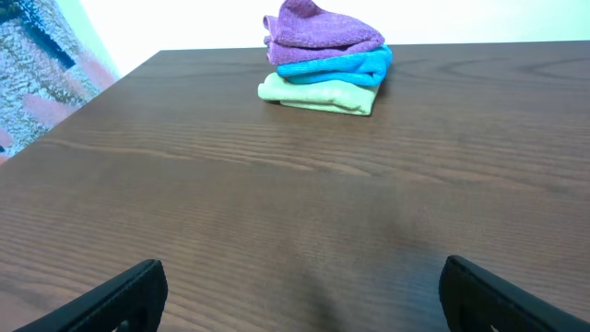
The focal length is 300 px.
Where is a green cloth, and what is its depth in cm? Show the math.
Location: (330, 96)
Opposite edges: (258, 86), (372, 101)
Size in pixels = √((372 − 258)² + (101 − 86)²) = 115 px
Real size ≈ 16.4 cm
Depth = focal length × real size / size in pixels = 300 × 16.4 / 115 = 42.8 cm
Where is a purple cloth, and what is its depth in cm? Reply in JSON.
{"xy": [314, 33], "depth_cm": 38.0}
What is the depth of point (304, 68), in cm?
38.7
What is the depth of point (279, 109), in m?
0.440
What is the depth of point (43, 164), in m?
0.419
